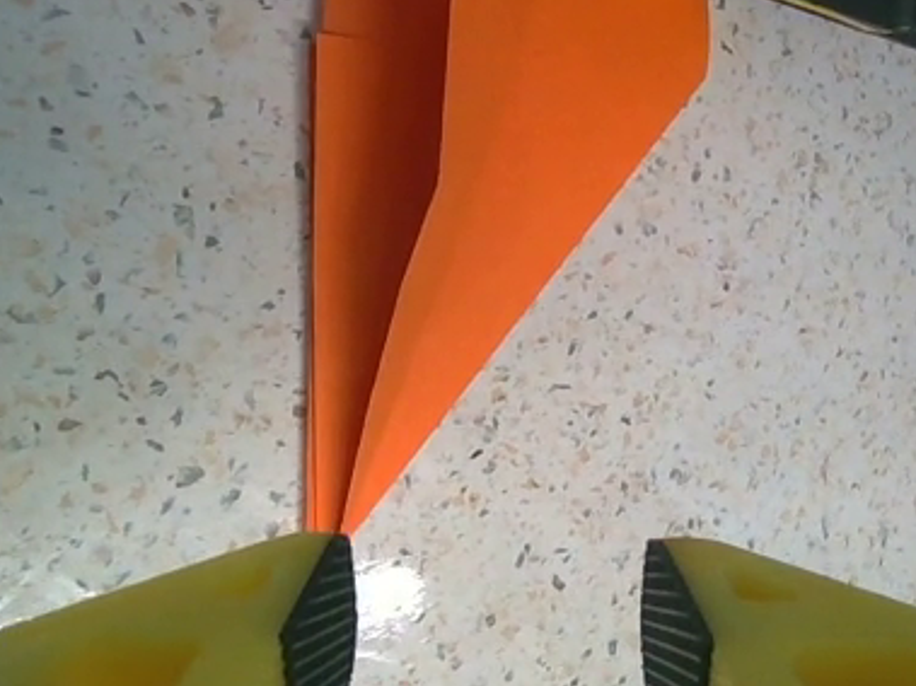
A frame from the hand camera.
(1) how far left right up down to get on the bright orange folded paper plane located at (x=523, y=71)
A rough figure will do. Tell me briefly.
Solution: The offset is 0 cm right and 2 cm up.
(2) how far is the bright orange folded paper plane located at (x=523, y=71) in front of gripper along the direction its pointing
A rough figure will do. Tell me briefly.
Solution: 11 cm in the pointing direction.
